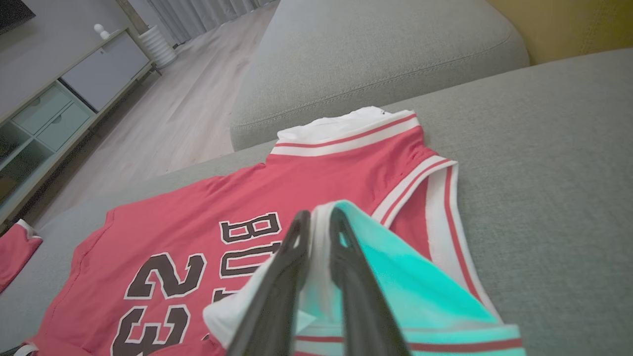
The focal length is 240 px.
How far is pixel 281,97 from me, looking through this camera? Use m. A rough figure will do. The depth is 0.45 meters.
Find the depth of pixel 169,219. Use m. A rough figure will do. Roughly 0.28 meters.
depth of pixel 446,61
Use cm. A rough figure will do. Somewhere near 36 centimeters.
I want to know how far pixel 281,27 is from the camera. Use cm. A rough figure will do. 67 centimeters from the camera.
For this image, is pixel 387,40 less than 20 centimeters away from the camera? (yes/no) no
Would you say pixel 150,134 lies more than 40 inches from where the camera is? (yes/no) yes
